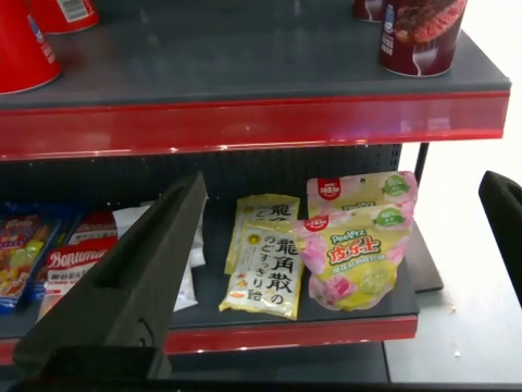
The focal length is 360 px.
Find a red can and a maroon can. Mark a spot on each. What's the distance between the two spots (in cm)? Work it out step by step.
Red can: pixel (13, 64), depth ≈ 28.6 cm
Maroon can: pixel (421, 27), depth ≈ 27.9 cm
Offset across the image ≈ 32.4 cm
Depth offset = 28.6 - 27.9 = 0.7 cm
Distance = √(offset across the image² + depth offset²) = √(32.4² + 0.7²) = 32.4 cm
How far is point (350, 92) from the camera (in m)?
0.291
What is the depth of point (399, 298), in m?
0.645
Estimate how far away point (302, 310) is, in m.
0.620
